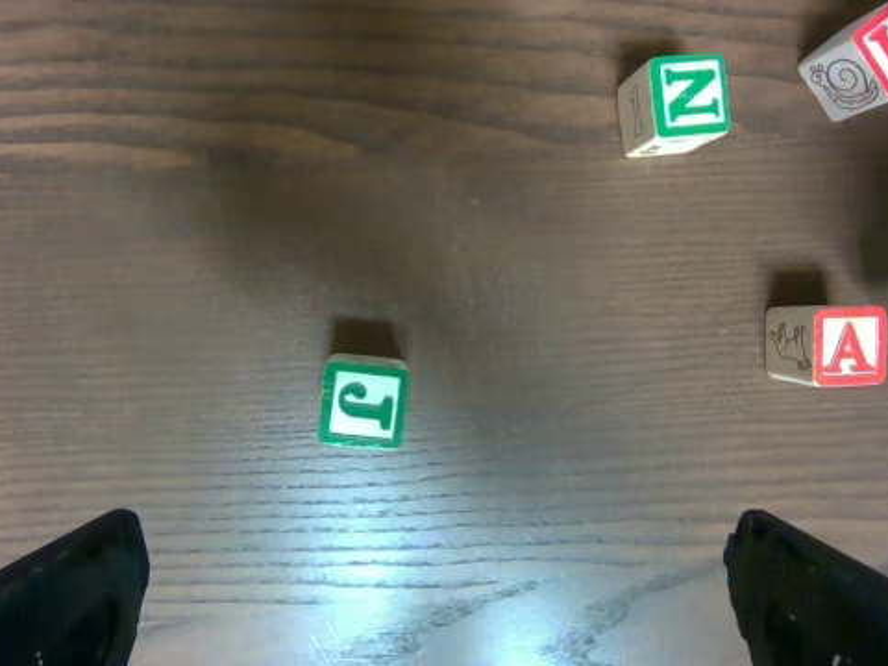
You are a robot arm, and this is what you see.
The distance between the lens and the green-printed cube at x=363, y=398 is 0.211 meters.
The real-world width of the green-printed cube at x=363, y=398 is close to 0.030 meters.
